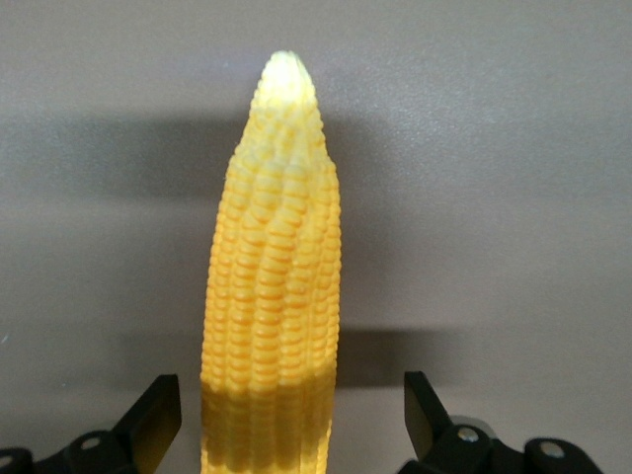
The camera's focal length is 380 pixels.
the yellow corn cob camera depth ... 11.9 cm
